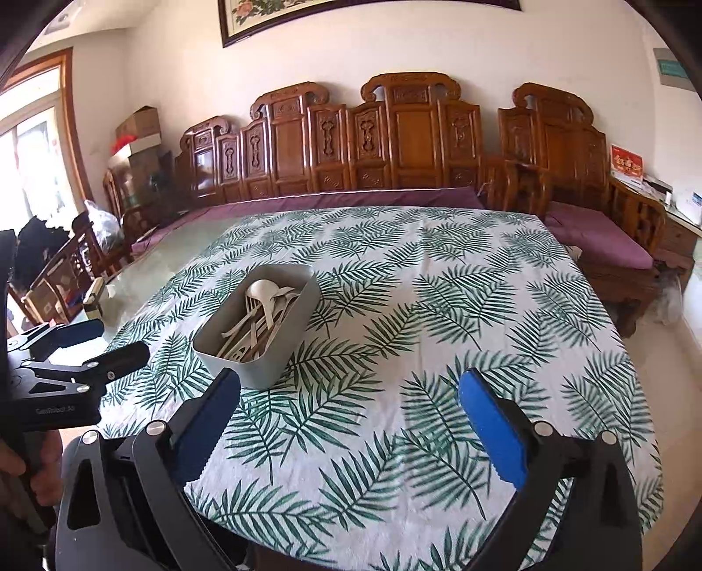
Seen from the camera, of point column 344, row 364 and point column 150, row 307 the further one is point column 150, row 307.
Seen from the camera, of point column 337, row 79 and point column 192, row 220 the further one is point column 192, row 220.
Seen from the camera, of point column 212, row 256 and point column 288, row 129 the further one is point column 288, row 129.
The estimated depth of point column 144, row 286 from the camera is 0.596 m.
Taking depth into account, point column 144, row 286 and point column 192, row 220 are 1.047 m apart.
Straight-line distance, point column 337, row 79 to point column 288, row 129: 0.412 m.
